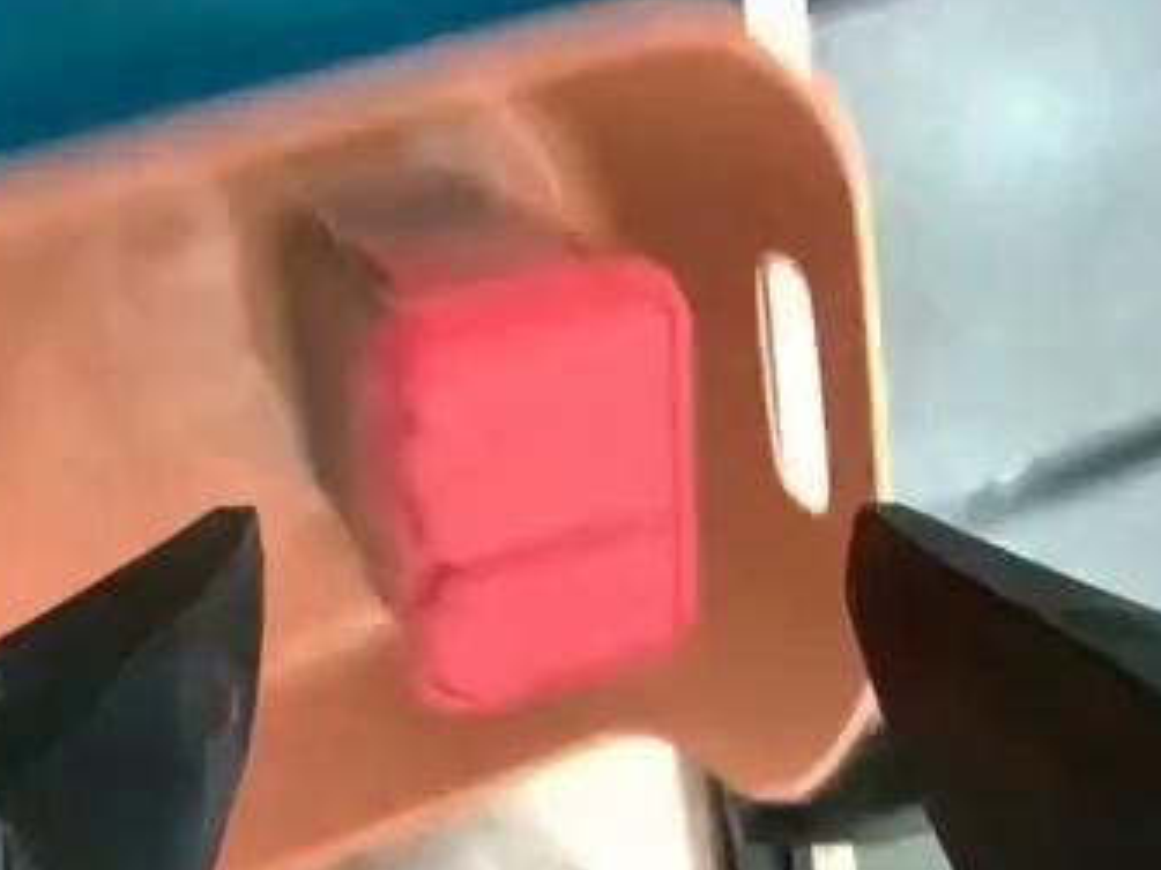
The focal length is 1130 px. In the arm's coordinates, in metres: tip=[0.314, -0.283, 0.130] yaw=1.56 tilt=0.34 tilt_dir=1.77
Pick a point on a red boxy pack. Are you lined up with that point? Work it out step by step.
Red boxy pack: pixel (521, 476)
Where the gripper would land: (426, 414)
Gap right in the picture: about 0.013 m
Gap up in the picture: about -0.011 m
Picture right, in the arm's axes = (cos(yaw), sin(yaw)) = (cos(1.56), sin(1.56)) = (0.011, 1.000)
Picture up, in the arm's axes = (-sin(yaw), cos(yaw)) = (-1.000, 0.011)
Move = gap right * picture right + gap up * picture up = 0.013 * (0.011, 1.000) + (-0.011) * (-1.000, 0.011) = (0.011, 0.013) m
Goal = tip + move = (0.314, -0.283) + (0.011, 0.013) = (0.325, -0.270) m
Distance to move = sqrt(0.011^2 + 0.013^2) = 0.017 m
Lined up (within 0.02 m)? 0.017 < 0.02, so yes
